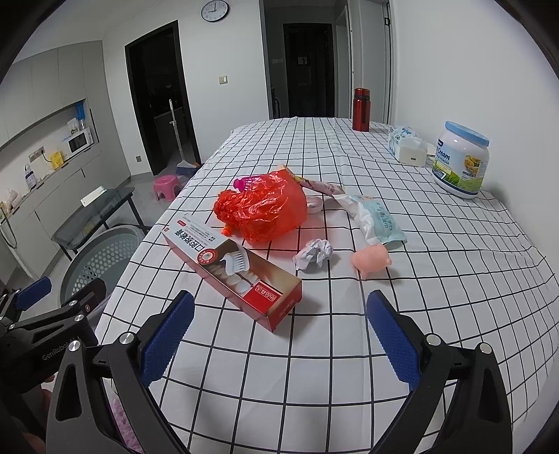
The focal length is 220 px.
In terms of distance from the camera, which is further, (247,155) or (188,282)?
(247,155)

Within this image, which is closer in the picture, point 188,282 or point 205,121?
point 188,282

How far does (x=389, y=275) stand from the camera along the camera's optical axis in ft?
0.783

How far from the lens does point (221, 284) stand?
20.9 cm

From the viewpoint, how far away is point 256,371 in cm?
16.9

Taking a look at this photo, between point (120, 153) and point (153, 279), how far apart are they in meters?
3.186

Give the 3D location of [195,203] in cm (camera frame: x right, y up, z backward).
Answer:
(-16.6, 6.7, -39.7)

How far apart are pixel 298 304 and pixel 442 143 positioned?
1.537 ft

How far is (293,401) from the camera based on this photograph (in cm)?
14.5

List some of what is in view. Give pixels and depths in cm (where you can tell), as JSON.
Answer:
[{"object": "checked tablecloth", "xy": [314, 366], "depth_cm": 16.9}, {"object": "crumpled red plastic bag", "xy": [265, 209], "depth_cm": 25.4}, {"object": "tissue pack", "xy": [407, 145], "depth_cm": 46.7}, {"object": "empty wrapper", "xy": [370, 218], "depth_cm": 27.2}, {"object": "white jar", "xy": [459, 161]}, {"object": "pink pig toy", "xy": [372, 262], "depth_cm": 22.0}]

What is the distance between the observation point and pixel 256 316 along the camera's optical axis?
196 millimetres

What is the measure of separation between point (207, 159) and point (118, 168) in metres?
1.399

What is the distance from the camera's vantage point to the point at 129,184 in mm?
2481

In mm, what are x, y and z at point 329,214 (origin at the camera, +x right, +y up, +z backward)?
(78, 37, -337)

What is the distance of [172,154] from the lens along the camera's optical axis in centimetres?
294.9

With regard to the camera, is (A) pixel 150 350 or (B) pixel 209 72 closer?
(A) pixel 150 350

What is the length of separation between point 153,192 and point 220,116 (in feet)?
3.862

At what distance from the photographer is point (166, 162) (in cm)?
278.4
